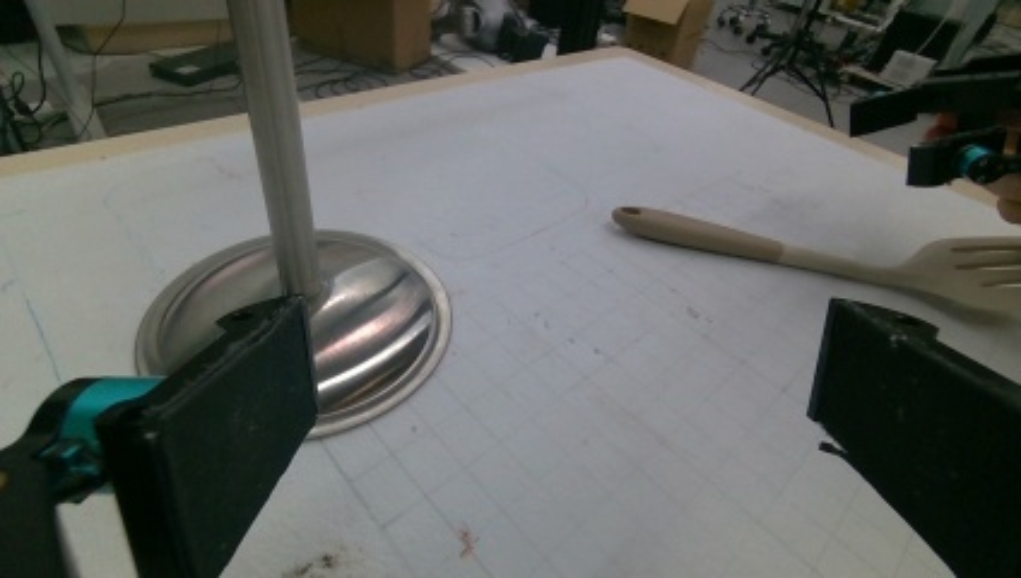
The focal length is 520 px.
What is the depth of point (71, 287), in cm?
26.5
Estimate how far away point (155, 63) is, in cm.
189.6
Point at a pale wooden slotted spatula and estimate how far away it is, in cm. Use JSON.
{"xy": [962, 270], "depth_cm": 35.6}
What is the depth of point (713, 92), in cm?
63.5
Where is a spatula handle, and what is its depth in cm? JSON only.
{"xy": [668, 227], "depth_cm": 35.5}
